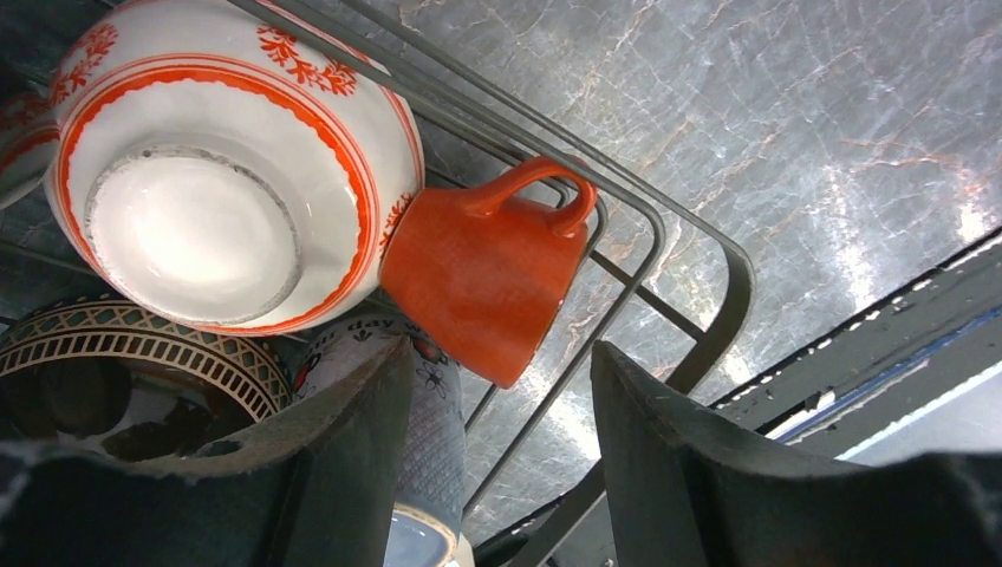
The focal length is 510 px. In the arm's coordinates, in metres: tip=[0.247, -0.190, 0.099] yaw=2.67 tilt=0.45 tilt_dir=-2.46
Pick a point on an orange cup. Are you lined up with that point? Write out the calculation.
Orange cup: at (485, 248)
Spot straight below the gripper: (498, 335)
Error right in the picture ≈ -0.001 m
Error up in the picture ≈ 0.024 m
Picture right, in the arm's axes = (cos(yaw), sin(yaw)) = (cos(2.67), sin(2.67)) = (-0.891, 0.454)
Picture up, in the arm's axes = (-sin(yaw), cos(yaw)) = (-0.454, -0.891)
Move = error right * picture right + error up * picture up = -0.001 * (-0.891, 0.454) + 0.024 * (-0.454, -0.891) = (-0.010, -0.022) m
Target = tip + move = (0.247, -0.190) + (-0.010, -0.022) = (0.237, -0.212) m
Length of the move = sqrt((-0.010)^2 + (-0.022)^2) = 0.024 m
Lined up (within 0.02 m)? 0.024 >= 0.02, so no
